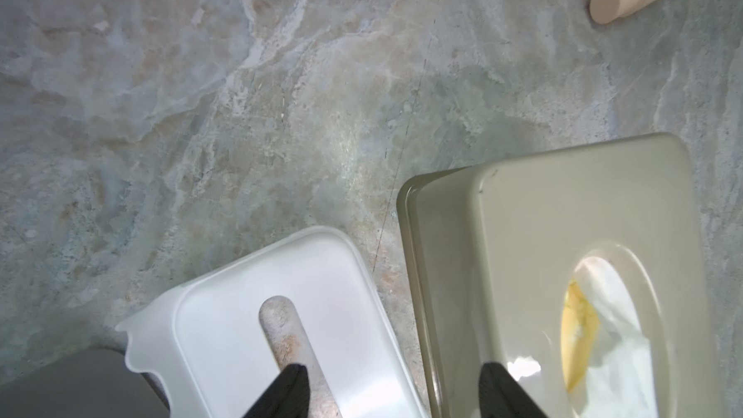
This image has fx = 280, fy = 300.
The along-axis distance from the fingertips to the tissue paper at <619, 414> works out to 1.3 centimetres.
To face the tissue paper at <619, 414> head-on, the hand should translate 10.3 centimetres right and 4.3 centimetres down.
